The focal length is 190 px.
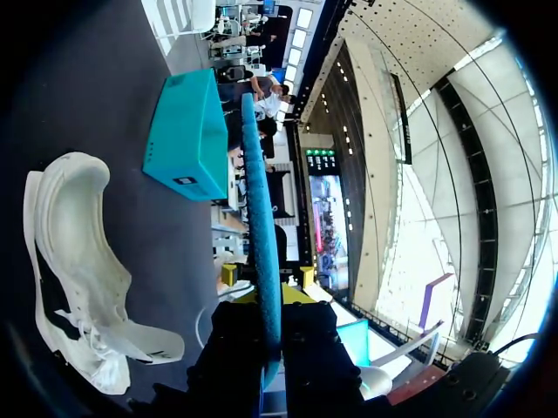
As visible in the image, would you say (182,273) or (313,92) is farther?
(313,92)

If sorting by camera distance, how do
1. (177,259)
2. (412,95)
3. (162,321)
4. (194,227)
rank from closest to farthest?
(162,321) → (177,259) → (194,227) → (412,95)

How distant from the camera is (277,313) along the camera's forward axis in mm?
66

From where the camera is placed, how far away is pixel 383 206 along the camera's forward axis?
4935 mm

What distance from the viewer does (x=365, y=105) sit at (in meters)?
4.575

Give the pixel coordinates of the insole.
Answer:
(261,209)

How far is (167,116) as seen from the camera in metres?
0.332

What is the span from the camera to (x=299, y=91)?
20.785 feet

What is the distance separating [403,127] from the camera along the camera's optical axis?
4115 mm

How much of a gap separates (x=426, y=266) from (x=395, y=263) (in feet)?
3.852

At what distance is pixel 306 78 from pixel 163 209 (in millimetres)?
7702

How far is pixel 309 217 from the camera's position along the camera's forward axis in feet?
21.798

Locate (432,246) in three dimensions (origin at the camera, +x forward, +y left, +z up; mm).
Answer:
(3387, -3951, -829)

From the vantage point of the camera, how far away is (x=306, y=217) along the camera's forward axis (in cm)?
684.0

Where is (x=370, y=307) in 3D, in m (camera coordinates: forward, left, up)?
(5.082, -3.183, -3.209)

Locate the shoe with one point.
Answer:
[74,261]

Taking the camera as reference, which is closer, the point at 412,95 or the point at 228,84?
the point at 228,84

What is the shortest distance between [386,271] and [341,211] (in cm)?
275.3

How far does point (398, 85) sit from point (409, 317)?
22.429 feet
